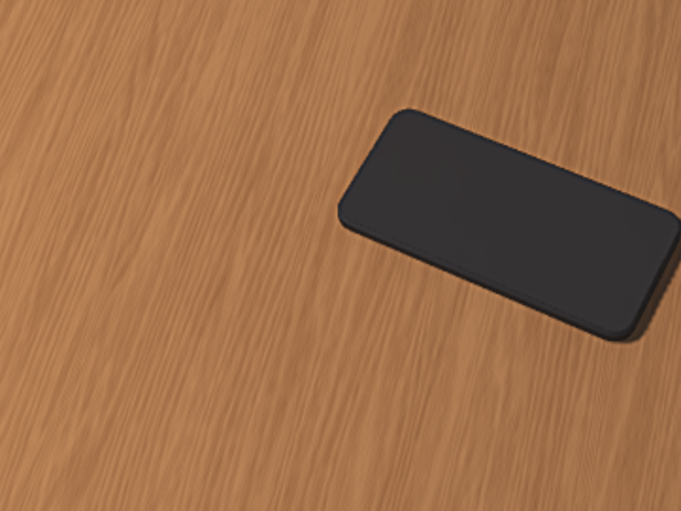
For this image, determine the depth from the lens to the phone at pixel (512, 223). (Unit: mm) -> 743
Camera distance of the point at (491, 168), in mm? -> 758
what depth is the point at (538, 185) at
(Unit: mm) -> 752
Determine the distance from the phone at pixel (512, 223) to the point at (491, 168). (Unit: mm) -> 32
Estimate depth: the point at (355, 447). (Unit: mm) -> 700
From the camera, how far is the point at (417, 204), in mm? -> 751
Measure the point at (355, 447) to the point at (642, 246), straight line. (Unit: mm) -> 163
